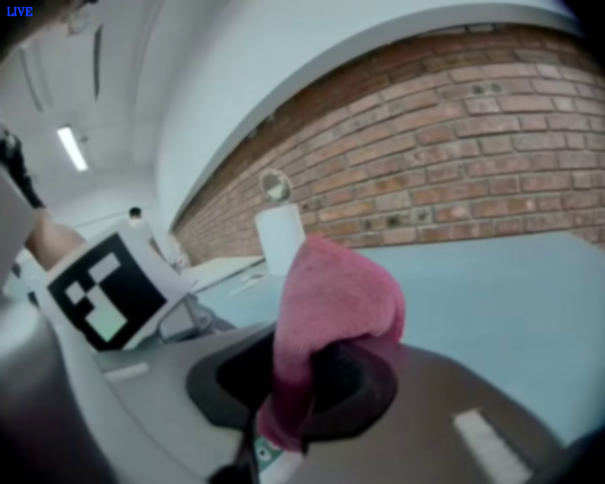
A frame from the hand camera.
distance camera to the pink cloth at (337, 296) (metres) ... 0.092
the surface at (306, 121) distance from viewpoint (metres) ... 0.550
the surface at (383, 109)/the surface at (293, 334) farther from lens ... surface at (383, 109)
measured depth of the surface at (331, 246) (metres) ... 0.111
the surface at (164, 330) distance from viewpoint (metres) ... 0.065
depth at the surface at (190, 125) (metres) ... 0.895
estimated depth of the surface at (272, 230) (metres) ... 0.480
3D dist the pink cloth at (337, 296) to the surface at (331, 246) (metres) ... 0.035
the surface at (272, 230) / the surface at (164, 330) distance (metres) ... 0.425
